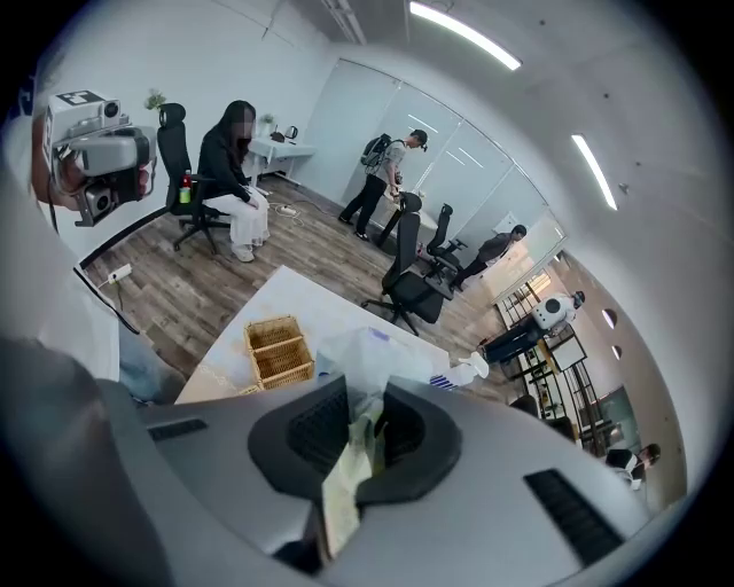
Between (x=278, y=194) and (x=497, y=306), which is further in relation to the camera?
(x=497, y=306)

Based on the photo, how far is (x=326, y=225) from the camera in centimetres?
249.5

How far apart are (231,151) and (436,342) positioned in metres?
2.62

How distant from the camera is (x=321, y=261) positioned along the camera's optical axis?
6.361ft

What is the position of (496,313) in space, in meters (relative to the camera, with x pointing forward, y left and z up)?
(3.598, -3.214, -0.578)

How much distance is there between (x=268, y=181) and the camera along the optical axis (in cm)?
261.3

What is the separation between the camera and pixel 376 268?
236.8cm

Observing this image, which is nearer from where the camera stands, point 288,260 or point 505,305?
point 288,260

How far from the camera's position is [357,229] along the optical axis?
2.67 m

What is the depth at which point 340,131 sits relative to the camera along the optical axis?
7.522 ft

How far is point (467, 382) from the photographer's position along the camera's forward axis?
435 mm

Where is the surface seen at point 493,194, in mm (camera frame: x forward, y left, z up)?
(2361, -2249, 1651)

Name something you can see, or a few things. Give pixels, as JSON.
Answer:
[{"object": "wicker holder", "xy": [286, 368]}]

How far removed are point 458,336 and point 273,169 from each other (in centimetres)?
433.0

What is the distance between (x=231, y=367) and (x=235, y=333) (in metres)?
0.09

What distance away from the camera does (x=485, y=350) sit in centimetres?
228.5

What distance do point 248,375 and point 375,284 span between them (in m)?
1.85
